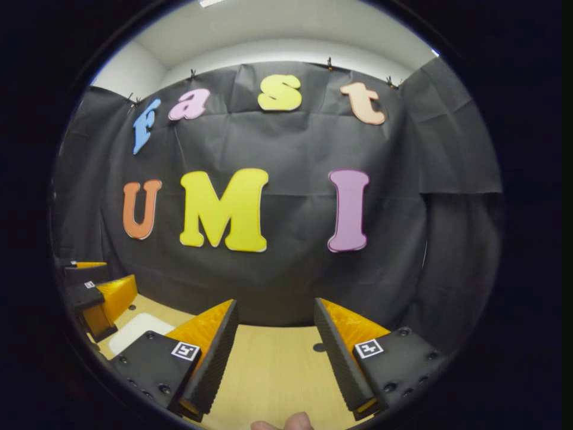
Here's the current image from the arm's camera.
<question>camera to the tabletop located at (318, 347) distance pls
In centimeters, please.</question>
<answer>57.6 cm.</answer>
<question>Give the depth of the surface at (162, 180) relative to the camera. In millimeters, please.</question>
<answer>774 mm.</answer>
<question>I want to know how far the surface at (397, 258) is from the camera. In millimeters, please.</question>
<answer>739 mm.</answer>
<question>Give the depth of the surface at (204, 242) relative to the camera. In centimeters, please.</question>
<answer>73.5 cm.</answer>
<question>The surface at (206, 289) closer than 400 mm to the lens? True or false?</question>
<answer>False.</answer>
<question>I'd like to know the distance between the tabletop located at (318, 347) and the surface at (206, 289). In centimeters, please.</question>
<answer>54.5 cm.</answer>
